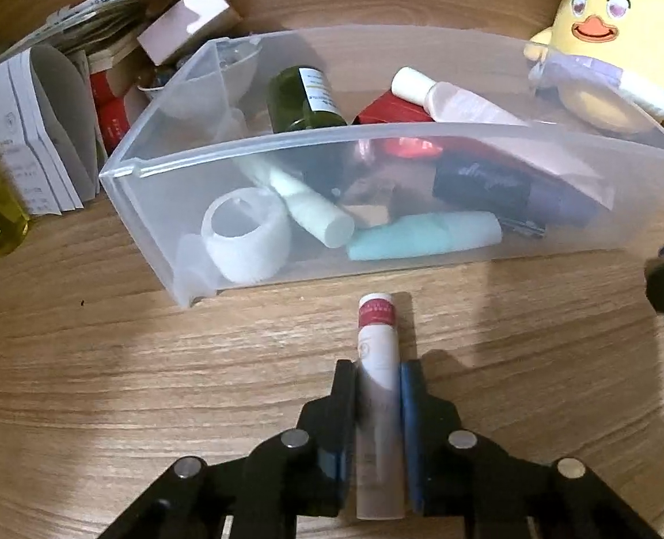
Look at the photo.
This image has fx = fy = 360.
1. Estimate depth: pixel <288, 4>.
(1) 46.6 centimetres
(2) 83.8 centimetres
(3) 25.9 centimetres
(3)
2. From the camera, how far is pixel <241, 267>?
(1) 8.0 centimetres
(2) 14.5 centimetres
(2)
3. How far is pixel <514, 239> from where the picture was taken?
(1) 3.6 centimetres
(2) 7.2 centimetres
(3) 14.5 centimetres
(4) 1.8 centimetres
(3)
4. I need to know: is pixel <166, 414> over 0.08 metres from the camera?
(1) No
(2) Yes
(2)
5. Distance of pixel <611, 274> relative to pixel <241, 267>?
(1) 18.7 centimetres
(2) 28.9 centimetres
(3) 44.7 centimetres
(1)
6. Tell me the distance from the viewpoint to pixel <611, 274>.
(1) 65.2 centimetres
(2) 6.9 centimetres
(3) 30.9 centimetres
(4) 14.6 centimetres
(4)
